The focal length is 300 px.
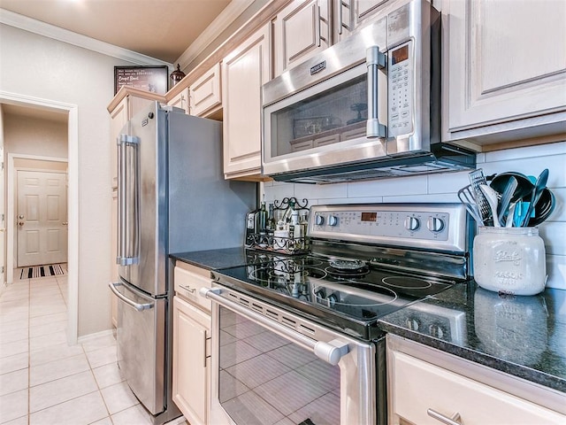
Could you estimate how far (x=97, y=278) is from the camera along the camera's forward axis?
9.25 ft

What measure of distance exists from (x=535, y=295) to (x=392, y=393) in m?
0.56

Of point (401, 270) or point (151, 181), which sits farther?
point (151, 181)

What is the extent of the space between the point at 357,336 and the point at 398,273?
59 cm

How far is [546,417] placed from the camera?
0.49m

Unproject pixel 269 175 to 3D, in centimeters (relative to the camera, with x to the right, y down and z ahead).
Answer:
(-7, -18, 151)

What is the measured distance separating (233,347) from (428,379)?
78 cm

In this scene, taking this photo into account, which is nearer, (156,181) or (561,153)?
(561,153)

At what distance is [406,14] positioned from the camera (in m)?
0.91

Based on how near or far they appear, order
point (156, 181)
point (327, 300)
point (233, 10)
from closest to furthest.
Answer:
1. point (327, 300)
2. point (156, 181)
3. point (233, 10)

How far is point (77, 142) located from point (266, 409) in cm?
279

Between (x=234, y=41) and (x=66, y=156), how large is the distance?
200 inches

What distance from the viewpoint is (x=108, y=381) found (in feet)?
6.82

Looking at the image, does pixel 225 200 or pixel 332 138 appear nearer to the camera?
pixel 332 138

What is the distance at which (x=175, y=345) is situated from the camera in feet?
5.40

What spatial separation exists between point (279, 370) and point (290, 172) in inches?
31.8

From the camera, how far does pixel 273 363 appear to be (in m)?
1.02

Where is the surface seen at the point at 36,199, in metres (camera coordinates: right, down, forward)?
(-4.91, -0.26, 6.04)

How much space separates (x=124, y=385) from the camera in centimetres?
203

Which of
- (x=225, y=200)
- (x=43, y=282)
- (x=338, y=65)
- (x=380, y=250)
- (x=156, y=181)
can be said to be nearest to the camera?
(x=338, y=65)

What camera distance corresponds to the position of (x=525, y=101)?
30.3 inches

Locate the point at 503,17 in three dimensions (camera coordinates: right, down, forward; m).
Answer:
(0.58, -0.51, 0.80)

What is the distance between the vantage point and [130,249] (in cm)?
182
